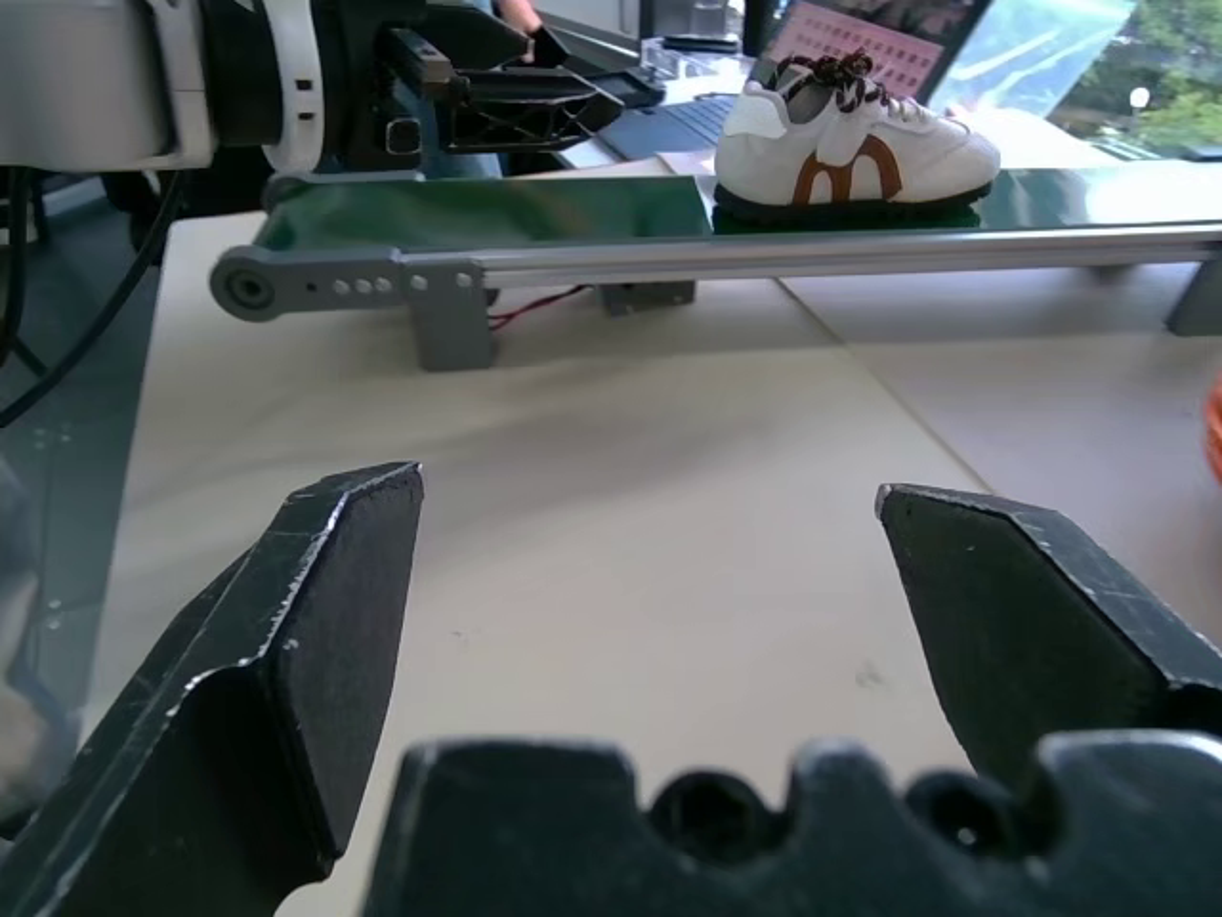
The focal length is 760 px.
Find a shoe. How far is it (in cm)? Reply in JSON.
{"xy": [816, 142], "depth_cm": 37.7}
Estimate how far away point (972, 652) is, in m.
0.08
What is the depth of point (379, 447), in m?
0.35
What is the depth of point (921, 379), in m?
0.40
